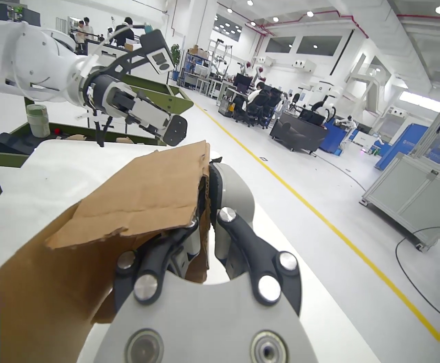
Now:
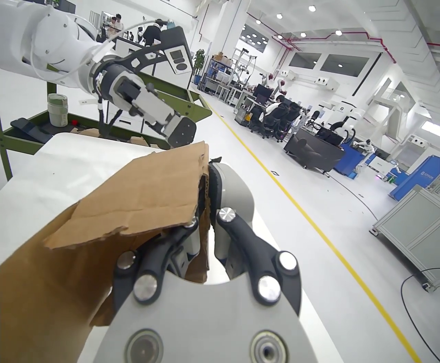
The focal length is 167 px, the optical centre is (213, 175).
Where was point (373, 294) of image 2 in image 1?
[370, 259]
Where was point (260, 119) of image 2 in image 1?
[243, 108]
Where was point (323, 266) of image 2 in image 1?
[319, 240]
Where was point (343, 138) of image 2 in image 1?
[325, 117]
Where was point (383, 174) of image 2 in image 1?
[367, 147]
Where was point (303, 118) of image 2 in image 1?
[285, 102]
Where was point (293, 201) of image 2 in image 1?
[284, 184]
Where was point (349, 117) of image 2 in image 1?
[328, 96]
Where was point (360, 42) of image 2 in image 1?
[332, 21]
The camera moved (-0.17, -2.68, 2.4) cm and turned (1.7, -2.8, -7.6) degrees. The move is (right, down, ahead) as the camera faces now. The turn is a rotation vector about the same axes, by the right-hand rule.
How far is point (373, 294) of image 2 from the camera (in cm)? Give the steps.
In image 1: (370, 259)
Lens distortion: too large to triangulate
Estimated depth ≈ 127.5 cm
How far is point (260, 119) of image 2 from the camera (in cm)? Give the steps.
In image 1: (243, 108)
Lens distortion: small
Corrected for the turn = (243, 108) rotated by (-1.7, 2.8, 7.6) degrees = (259, 118)
Disparity in x = 259 − 260 = -1 px, too small to triangulate
Estimated depth ≈ 440.6 cm
